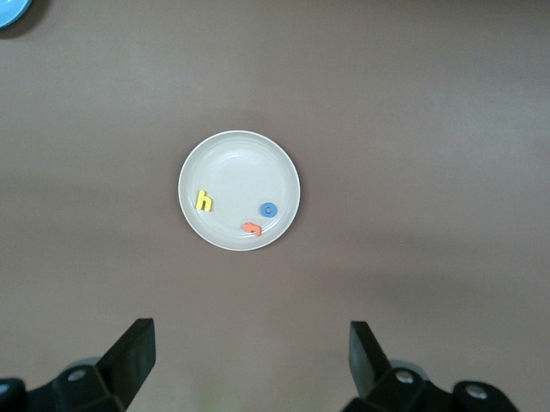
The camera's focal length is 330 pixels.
Relative to the gripper, the plate at (239, 182) is on the left.
The along-axis distance from the fingertips to the plate at (239, 182) works out to 0.404 m.
To line the gripper up with the plate at (239, 182) in its own frame, it must move 0.055 m up.
